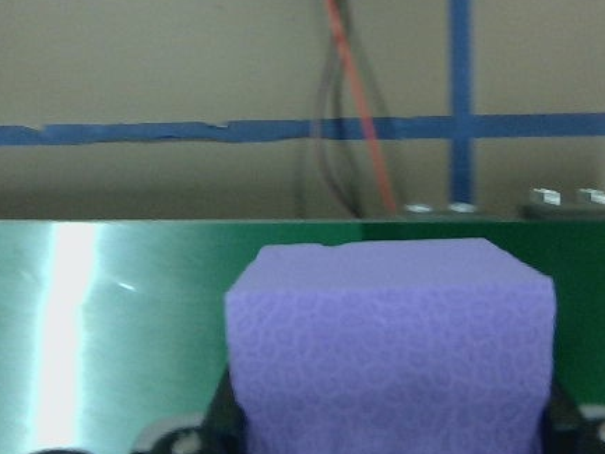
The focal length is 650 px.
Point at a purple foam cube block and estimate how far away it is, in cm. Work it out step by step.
Location: (398, 356)
Endpoints: (229, 355), (551, 355)
Span in the image = 551 - 229 = 322 px
Real span: about 5.9 cm
Depth = focal length * real span / span in the image = 650 * 5.9 / 322 = 11.9 cm
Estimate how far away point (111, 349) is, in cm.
20.9
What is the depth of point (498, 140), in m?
0.275
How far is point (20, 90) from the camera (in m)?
0.310
